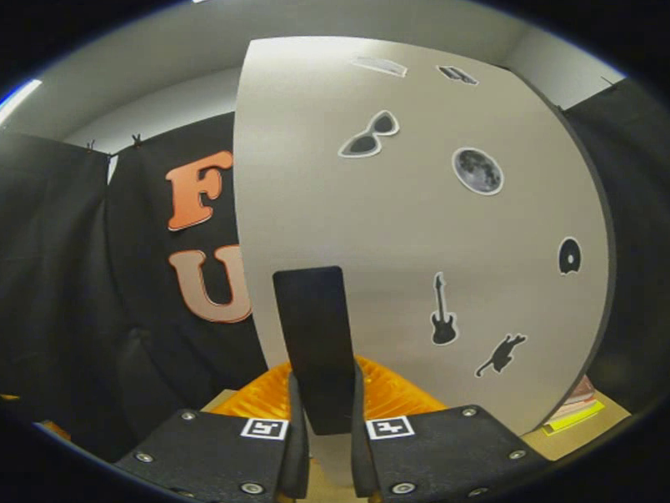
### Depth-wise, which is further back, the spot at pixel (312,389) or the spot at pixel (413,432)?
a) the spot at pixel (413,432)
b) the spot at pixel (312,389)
b

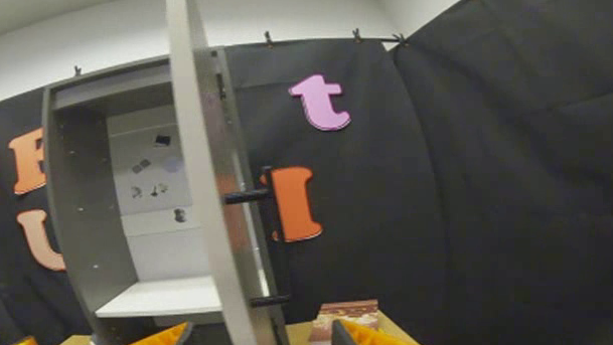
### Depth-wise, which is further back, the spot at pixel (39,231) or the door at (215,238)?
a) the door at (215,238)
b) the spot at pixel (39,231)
b

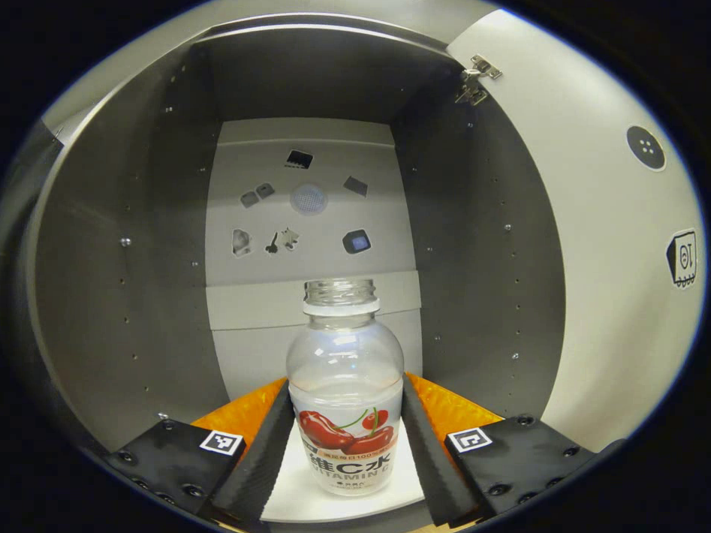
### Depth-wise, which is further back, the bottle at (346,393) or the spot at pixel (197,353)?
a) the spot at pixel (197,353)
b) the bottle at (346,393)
a

